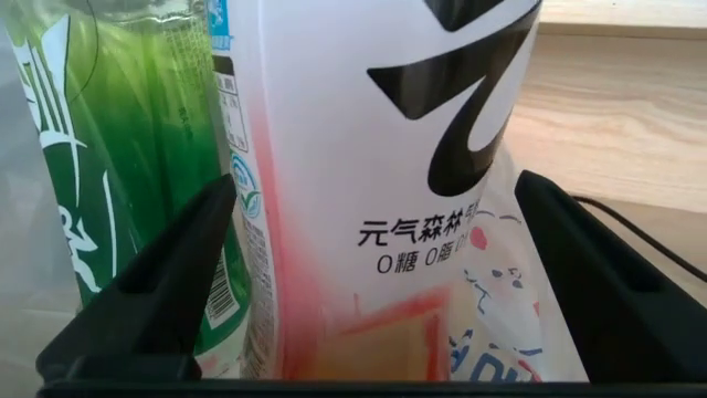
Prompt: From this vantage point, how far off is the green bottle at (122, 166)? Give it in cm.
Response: 10.4 centimetres, roughly.

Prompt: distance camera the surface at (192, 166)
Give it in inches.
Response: 4.6 inches, roughly.

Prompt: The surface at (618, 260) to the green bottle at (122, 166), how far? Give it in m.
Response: Just about 0.133 metres.

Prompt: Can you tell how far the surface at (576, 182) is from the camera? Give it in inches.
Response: Somewhere near 15.1 inches.

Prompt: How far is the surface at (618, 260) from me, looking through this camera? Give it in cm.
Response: 8.5 centimetres or so.

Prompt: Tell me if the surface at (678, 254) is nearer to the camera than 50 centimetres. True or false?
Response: True

